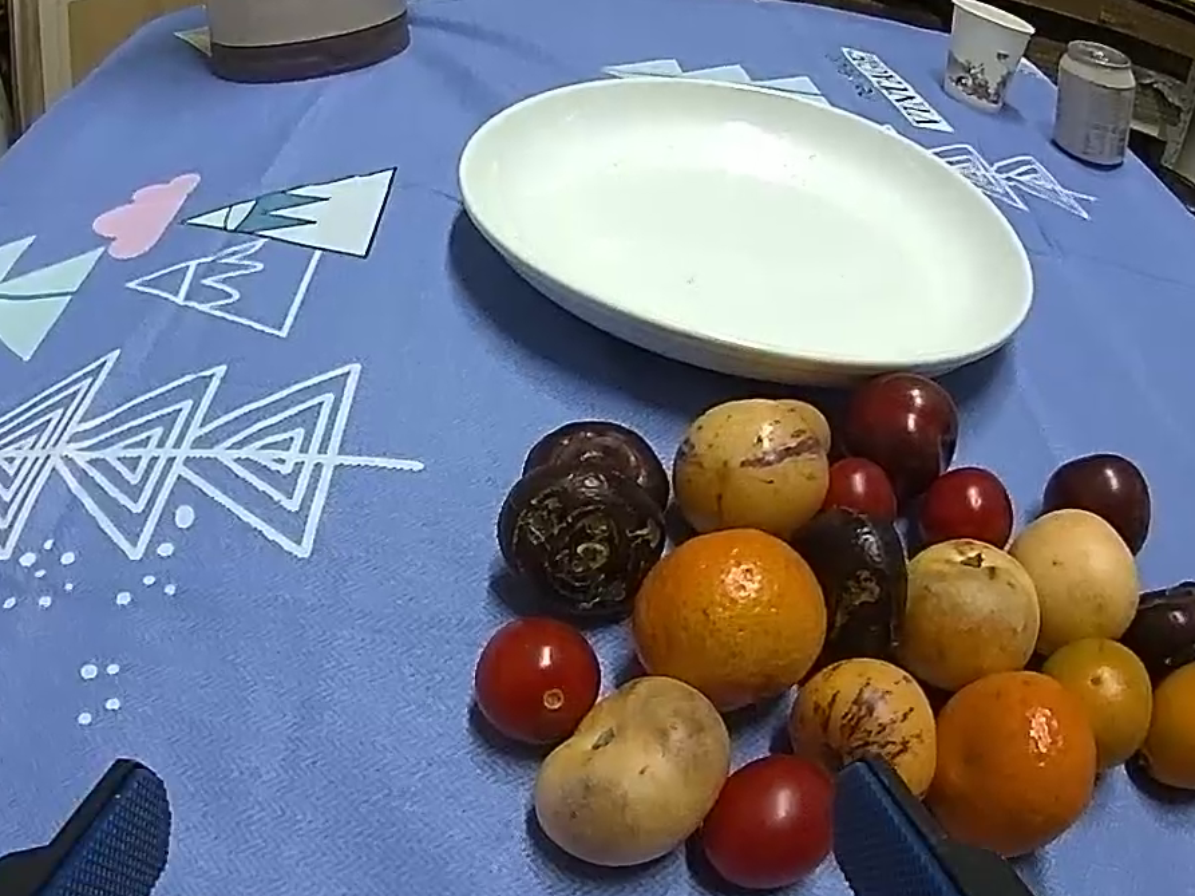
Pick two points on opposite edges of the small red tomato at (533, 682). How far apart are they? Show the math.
Physical span ≈ 3.1 cm
Opposite edges: (497, 731), (574, 628)
Span in pixels = √((574 − 497)² + (731 − 628)²) = 129 px
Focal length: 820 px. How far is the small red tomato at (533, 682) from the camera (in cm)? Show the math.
Distance = focal length × physical span ÷ span in pixels = 820 × 3.1 ÷ 129 = 19.7 cm
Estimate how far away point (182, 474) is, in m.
0.264
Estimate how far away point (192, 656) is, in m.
0.218
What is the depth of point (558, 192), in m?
0.367
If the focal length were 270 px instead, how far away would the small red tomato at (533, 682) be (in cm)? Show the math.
Distance = focal length × physical span ÷ span in pixels = 270 × 3.1 ÷ 129 = 6.5 cm
